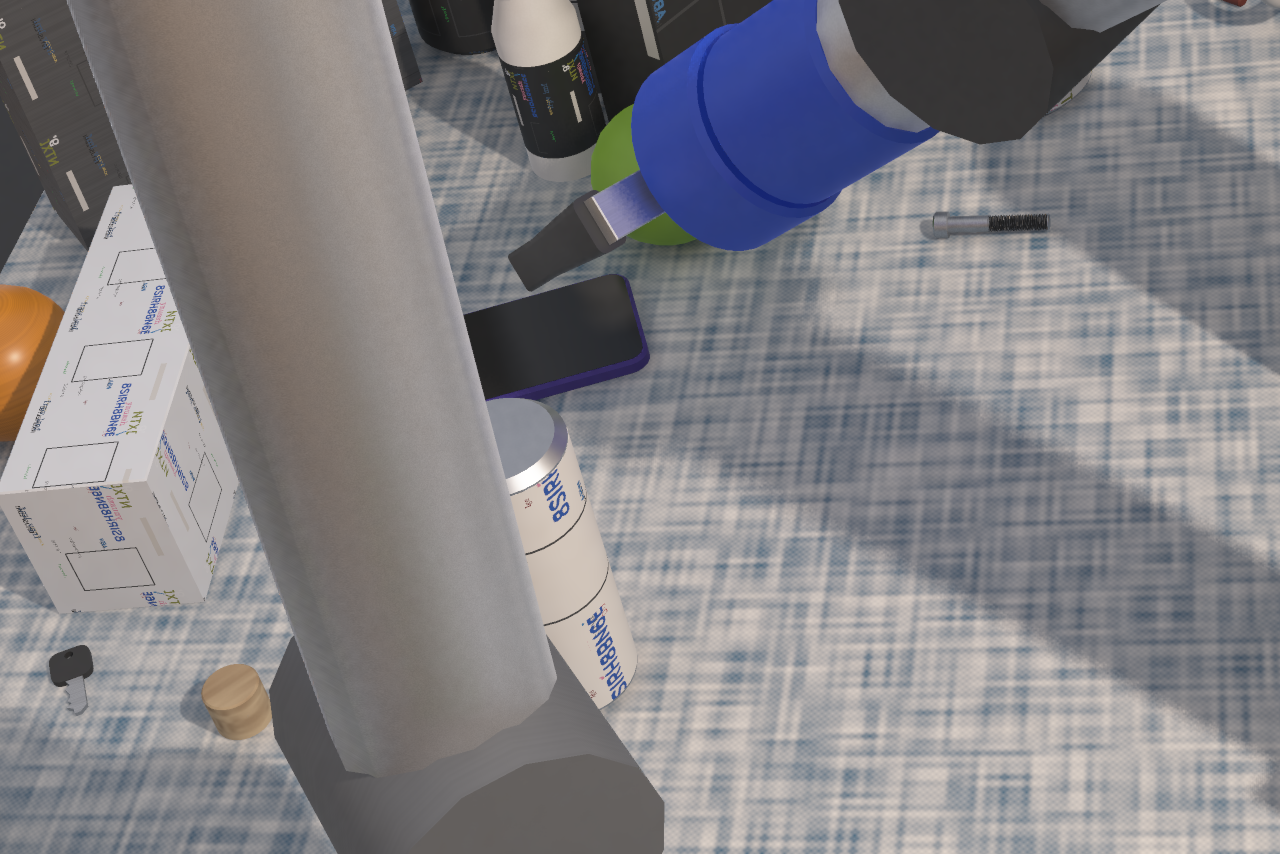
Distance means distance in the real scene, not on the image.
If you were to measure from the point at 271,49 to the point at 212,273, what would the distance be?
6.3 cm

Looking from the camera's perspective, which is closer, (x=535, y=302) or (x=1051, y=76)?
(x=1051, y=76)

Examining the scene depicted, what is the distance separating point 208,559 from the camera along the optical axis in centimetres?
106.7

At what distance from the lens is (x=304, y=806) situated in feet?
3.159

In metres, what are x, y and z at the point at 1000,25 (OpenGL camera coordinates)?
(0.116, 0.129, -0.778)

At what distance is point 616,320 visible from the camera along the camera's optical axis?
112.8 centimetres

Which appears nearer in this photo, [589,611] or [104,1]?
[104,1]

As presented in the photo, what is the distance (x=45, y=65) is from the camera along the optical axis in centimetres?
119.7

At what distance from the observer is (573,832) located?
0.682 m

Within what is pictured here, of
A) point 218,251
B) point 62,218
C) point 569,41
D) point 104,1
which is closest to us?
point 104,1

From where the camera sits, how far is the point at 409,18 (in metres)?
1.372

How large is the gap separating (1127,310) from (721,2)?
0.268 m

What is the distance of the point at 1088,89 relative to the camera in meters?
1.195

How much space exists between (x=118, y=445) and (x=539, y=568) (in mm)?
226

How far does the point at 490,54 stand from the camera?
132.8 cm

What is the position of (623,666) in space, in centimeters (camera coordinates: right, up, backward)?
(-0.7, -9.5, -96.1)

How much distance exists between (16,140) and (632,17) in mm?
1896
